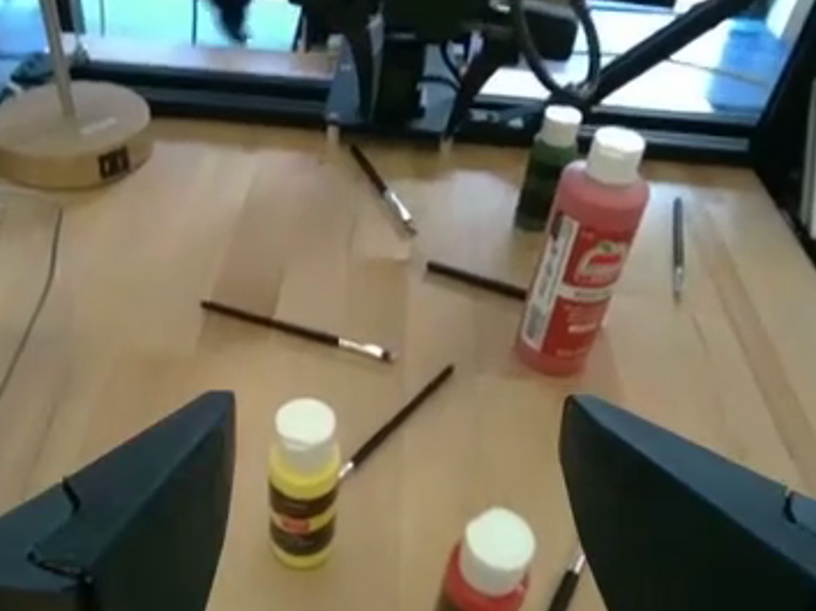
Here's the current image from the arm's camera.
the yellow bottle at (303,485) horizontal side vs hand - Left.
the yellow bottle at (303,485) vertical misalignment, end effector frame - 14.0 cm down.
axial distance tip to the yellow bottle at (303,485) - 19.1 cm.
